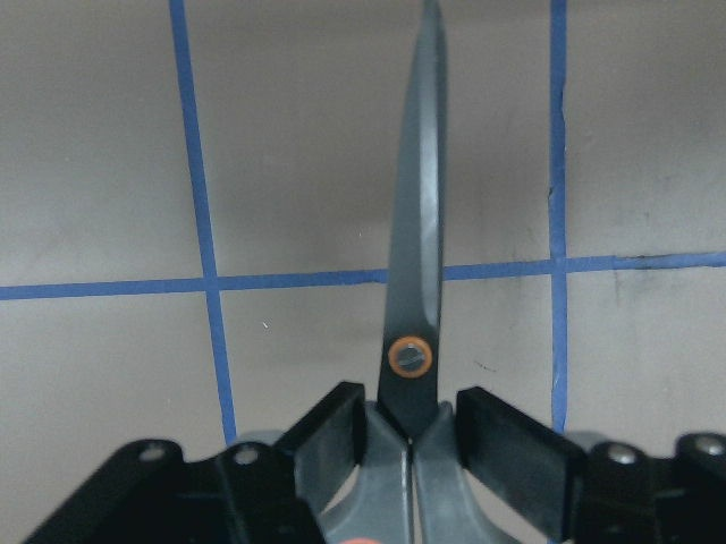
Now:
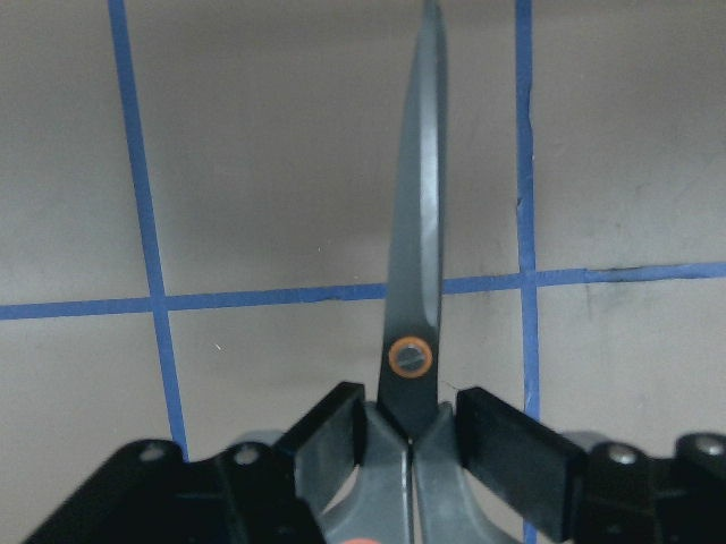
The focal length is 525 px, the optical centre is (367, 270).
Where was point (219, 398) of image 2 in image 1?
[265, 372]
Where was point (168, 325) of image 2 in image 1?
[220, 305]
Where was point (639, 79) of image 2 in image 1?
[669, 74]
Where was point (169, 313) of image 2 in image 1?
[221, 293]
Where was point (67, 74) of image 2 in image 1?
[130, 70]
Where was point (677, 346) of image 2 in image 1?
[703, 331]
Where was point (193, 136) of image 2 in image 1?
[245, 128]
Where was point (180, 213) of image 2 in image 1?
[232, 200]
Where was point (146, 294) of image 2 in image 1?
[200, 274]
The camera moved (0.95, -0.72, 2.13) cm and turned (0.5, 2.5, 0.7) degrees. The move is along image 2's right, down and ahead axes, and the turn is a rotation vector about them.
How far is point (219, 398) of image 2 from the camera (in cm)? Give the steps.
In image 1: (265, 372)
Lens distortion: small
With the camera's turn undone = (265, 372) rotated by (-0.5, -2.5, -0.7) degrees = (242, 379)
Disparity in x = 242 - 219 = 23 px
Pixels from centre = 242 - 367 = -125 px
Depth = (focal length * move right - pixels from centre * move ahead) / disparity = (525 * 0.95 - (-125) * 2.13) / 23 = (498.75 - (-266.25)) / 23 = 765 / 23 = 33.3 cm
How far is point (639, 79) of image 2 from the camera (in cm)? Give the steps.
In image 1: (669, 74)
Lens distortion: small
With the camera's turn undone = (669, 74) rotated by (-0.5, -2.5, -0.7) degrees = (636, 80)
Disparity in x = 636 - 639 = -3 px, too small to triangulate
Estimated depth: about 31.8 cm
